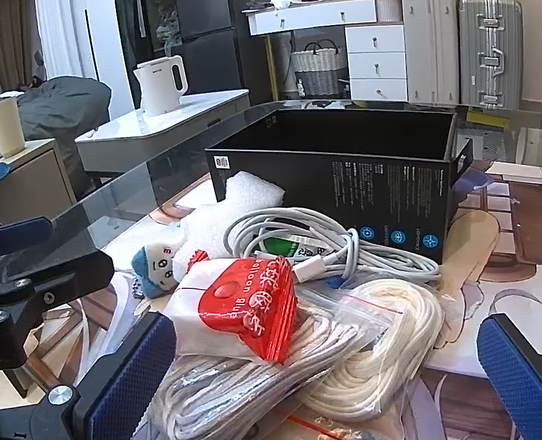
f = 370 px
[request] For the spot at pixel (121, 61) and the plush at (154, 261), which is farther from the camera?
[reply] the spot at pixel (121, 61)
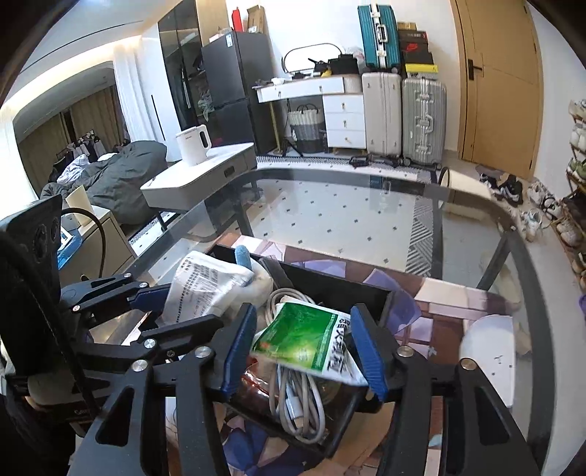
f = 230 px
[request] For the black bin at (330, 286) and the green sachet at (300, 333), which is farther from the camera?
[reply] the black bin
